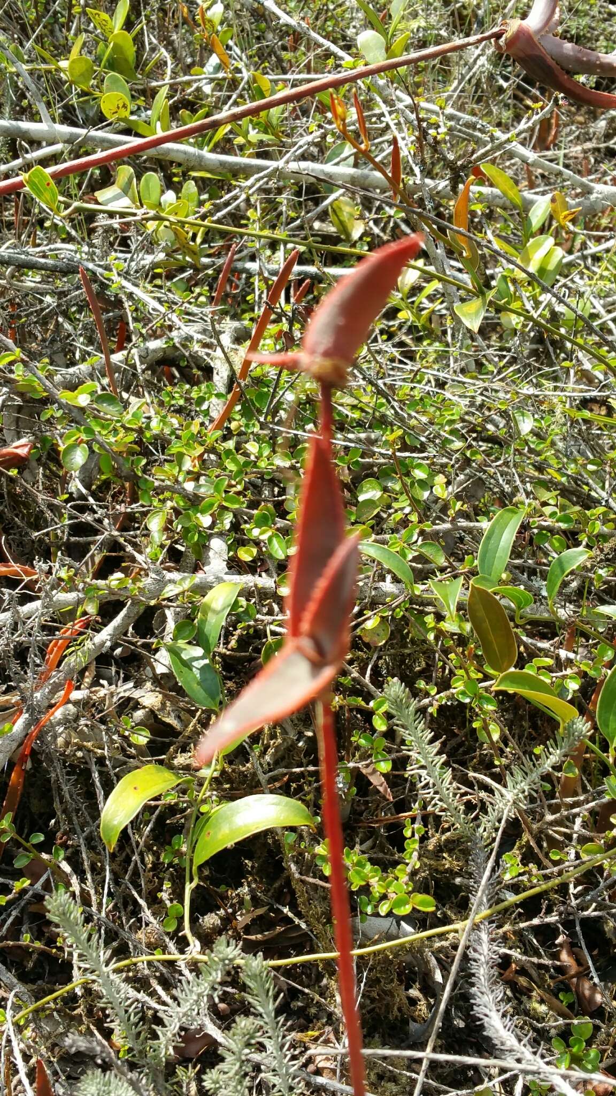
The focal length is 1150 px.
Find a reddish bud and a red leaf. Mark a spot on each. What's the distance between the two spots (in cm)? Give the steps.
Reddish bud: at (348, 313), depth ~ 28.9 cm
Red leaf: at (314, 530), depth ~ 28.7 cm
Difference in the image plane ~ 5.5 cm
Depth difference = 28.9 - 28.7 = 0.2 cm
Distance = sqrt(difference in the image plane**2 + depth difference**2) = sqrt(5.5**2 + 0.2**2) = 5.5 cm
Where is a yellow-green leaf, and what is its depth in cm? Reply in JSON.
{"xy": [247, 822], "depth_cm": 57.4}
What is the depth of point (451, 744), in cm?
70.6
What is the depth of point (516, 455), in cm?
80.4
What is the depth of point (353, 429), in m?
0.851
